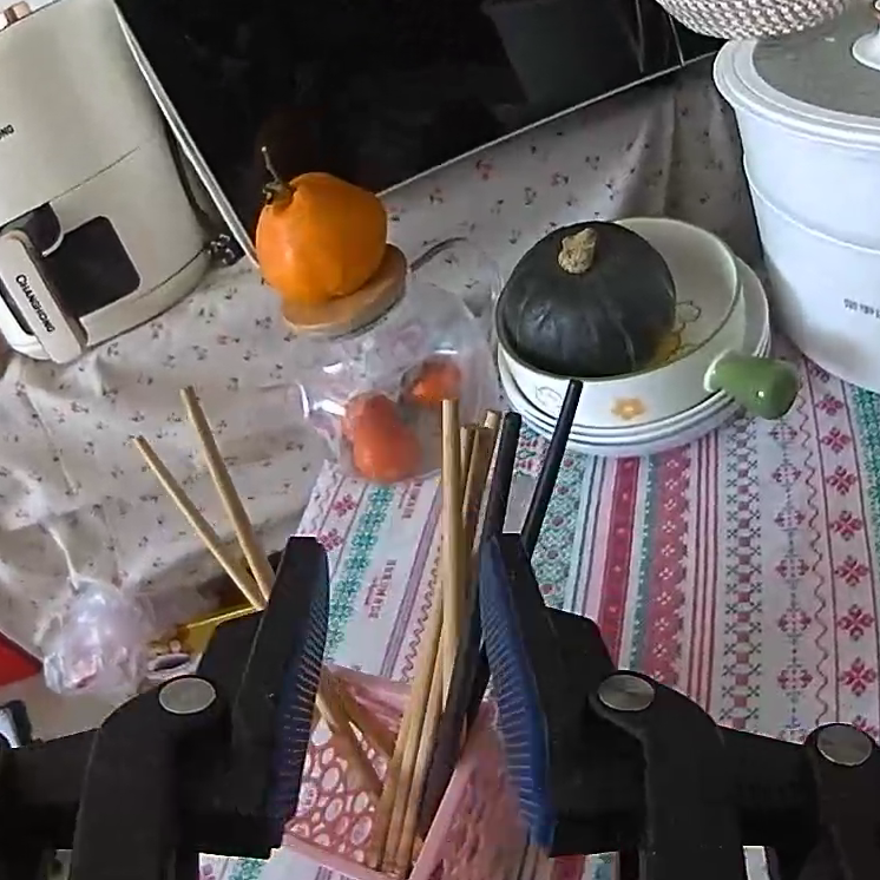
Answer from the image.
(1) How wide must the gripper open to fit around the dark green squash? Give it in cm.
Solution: Close to 10.1 centimeters.
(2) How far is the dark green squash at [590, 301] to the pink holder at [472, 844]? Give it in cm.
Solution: Estimated: 27.0 centimeters.
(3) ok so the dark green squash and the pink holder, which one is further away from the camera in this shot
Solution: The farther one is the dark green squash.
